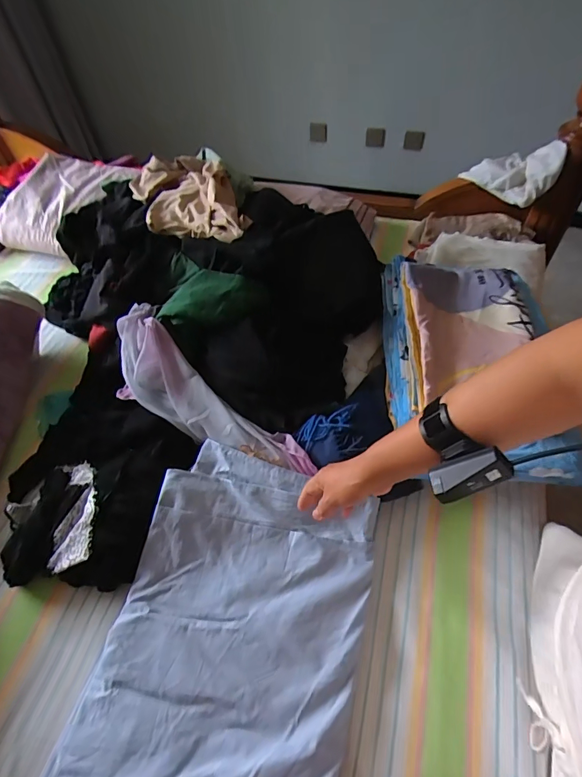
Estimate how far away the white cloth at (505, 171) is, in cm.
102.0
